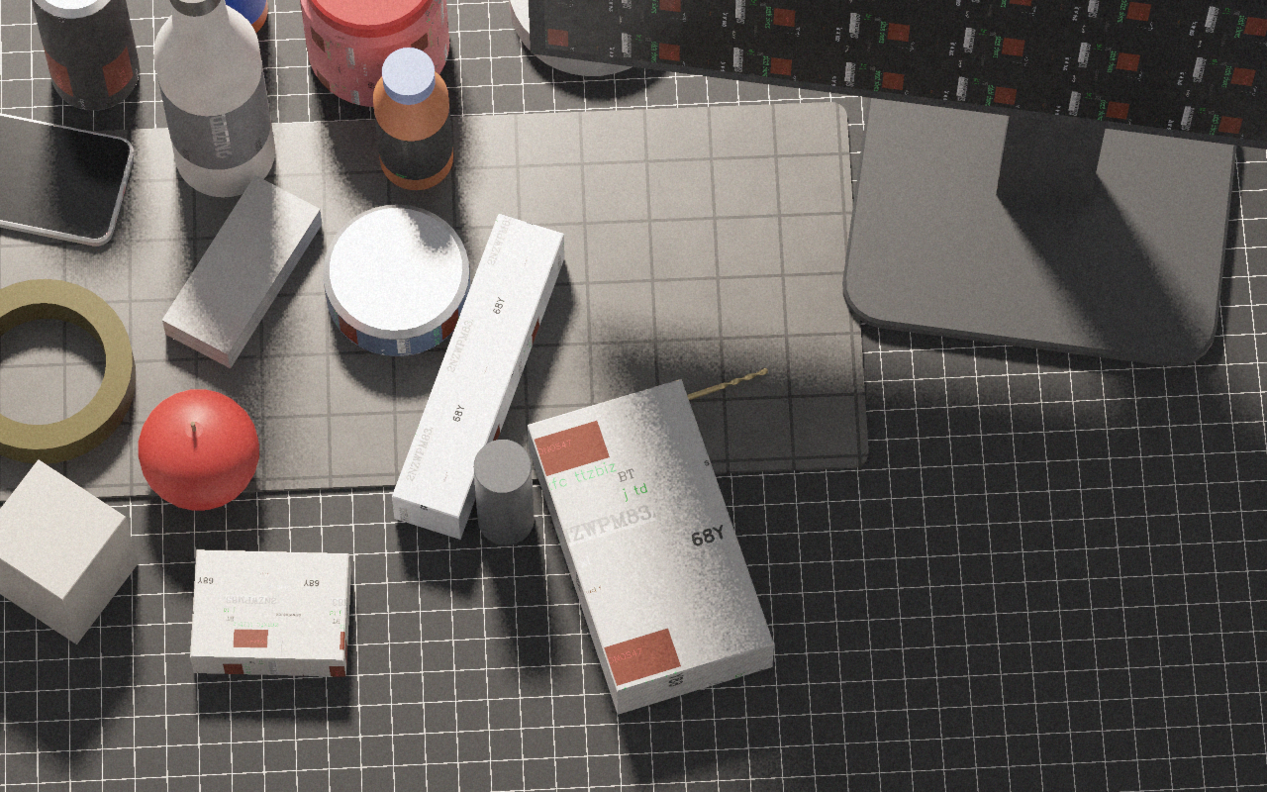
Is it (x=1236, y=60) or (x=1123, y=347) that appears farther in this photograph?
(x=1123, y=347)

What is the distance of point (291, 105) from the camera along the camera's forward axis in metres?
2.996

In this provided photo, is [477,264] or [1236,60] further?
[477,264]

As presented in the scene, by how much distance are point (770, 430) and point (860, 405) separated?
0.055m

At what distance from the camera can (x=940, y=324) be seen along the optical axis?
2930 mm

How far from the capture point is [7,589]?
9.388ft

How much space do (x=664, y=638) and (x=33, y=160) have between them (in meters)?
0.485

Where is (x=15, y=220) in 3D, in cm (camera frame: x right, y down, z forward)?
(-36.4, -10.3, 295.6)

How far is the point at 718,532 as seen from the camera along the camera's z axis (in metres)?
2.849

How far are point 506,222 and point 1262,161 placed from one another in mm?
453

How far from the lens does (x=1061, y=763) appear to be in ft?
9.338

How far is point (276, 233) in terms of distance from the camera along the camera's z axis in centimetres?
293.8

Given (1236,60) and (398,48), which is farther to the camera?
(398,48)

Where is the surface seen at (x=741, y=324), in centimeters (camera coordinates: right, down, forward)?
(6.3, -4.2, 294.1)

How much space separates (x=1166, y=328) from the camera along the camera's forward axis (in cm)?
293.0

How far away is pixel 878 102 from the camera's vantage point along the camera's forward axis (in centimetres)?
298.2

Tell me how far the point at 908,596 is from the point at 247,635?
37.8cm

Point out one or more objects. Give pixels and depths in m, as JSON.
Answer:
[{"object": "bottle", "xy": [413, 121], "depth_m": 2.889}, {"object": "cylinder", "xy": [504, 492], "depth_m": 2.814}]
